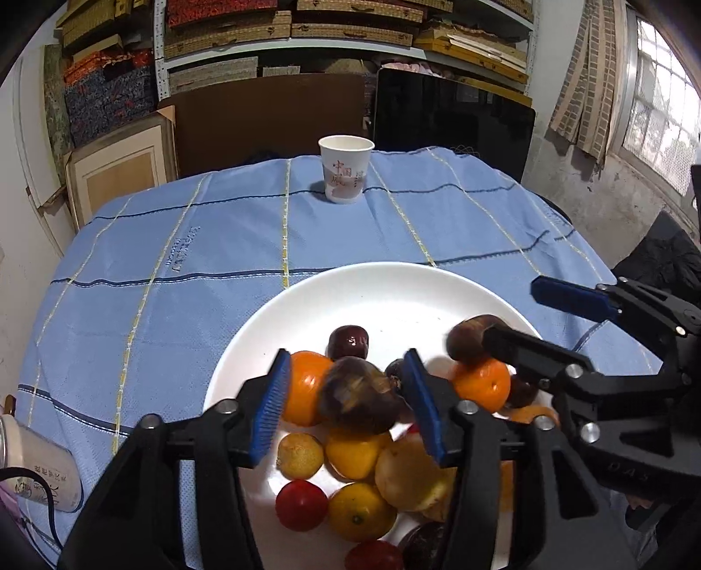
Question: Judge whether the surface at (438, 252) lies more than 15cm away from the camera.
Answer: yes

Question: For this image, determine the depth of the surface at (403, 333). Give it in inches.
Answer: 8.2

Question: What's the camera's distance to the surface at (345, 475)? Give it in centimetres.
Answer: 11.8

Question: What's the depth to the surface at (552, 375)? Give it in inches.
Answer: 3.0

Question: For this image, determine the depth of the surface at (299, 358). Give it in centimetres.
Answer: 14.6

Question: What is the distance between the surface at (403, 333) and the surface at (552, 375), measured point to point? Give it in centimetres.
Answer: 13.6

